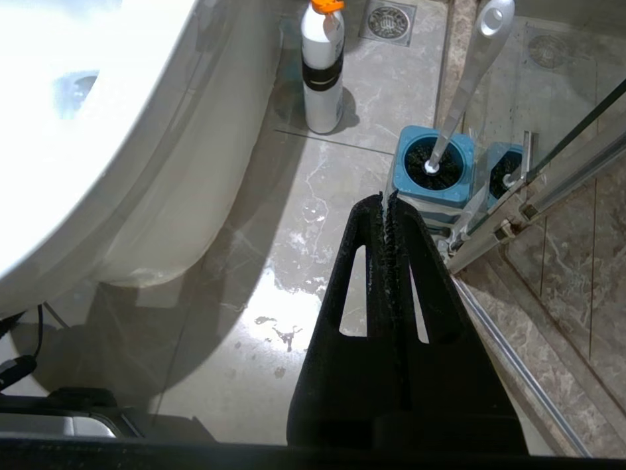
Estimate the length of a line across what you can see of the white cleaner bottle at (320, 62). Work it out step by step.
Real span ≈ 6.0 cm
Opposite edges: (301, 63), (344, 62)
Span in pixels = √((344 - 301)² + (63 - 62)²) = 43 px
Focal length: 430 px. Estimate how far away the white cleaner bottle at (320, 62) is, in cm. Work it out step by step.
Depth = focal length × real span / span in pixels = 430 × 6.0 / 43 = 60.0 cm
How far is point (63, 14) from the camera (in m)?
0.47
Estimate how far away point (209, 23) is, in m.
0.37
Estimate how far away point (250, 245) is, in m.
0.70
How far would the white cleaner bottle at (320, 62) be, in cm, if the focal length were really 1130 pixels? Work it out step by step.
Depth = focal length × real span / span in pixels = 1130 × 6.0 / 43 = 157.7 cm
